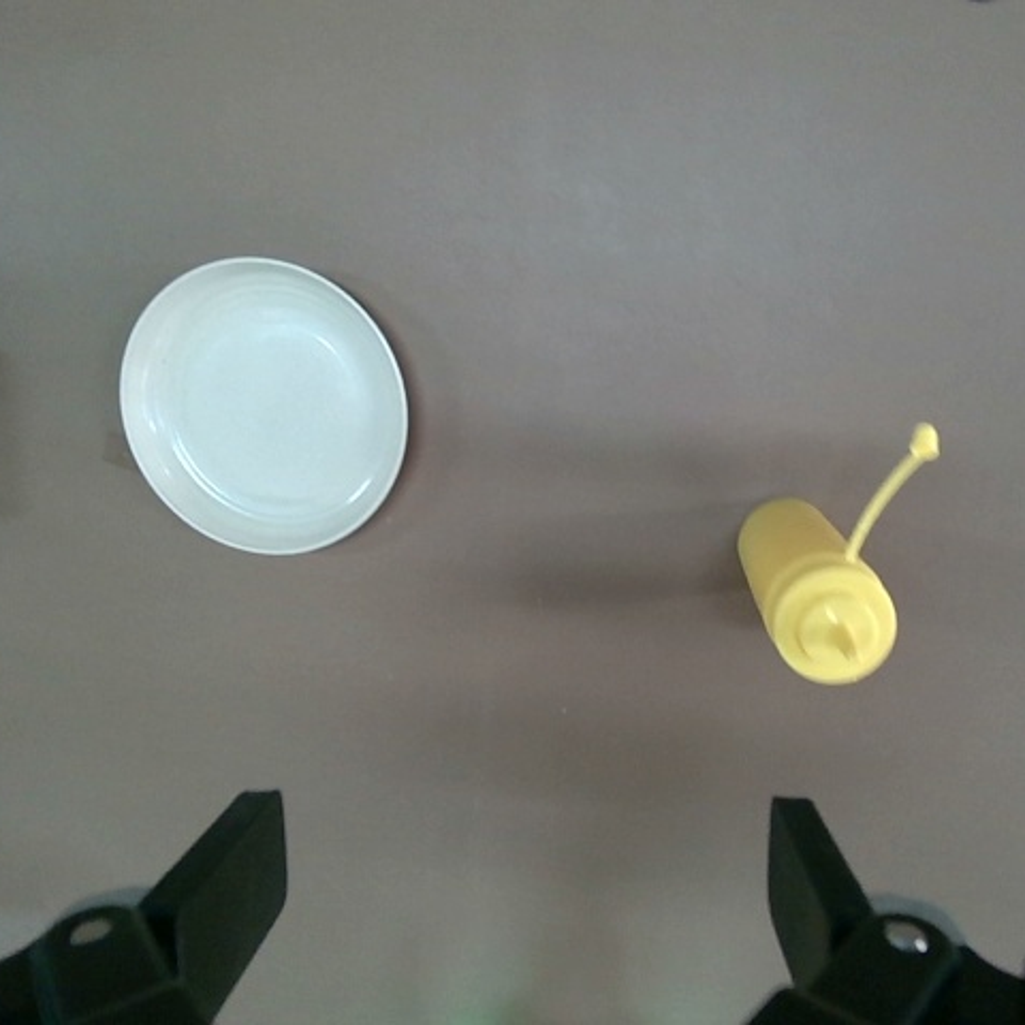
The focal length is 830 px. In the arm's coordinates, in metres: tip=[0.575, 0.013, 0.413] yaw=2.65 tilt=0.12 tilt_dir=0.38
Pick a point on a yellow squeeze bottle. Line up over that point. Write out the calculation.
Yellow squeeze bottle: pixel (827, 609)
Where the gripper would land: (612, 478)
Gap right in the picture: about 0.112 m
Gap up in the picture: about -0.038 m
Picture right, in the arm's axes = (cos(yaw), sin(yaw)) = (cos(2.65), sin(2.65)) = (-0.882, 0.472)
Picture up, in the arm's axes = (-sin(yaw), cos(yaw)) = (-0.472, -0.882)
Move = gap right * picture right + gap up * picture up = 0.112 * (-0.882, 0.472) + (-0.038) * (-0.472, -0.882) = (-0.081, 0.086) m
Goal = tip + move = (0.575, 0.013) + (-0.081, 0.086) = (0.494, 0.099) m
Distance to move = sqrt((-0.081)^2 + 0.086^2) = 0.118 m
Already lined up (within 0.02 m)? 0.118 >= 0.02, so no
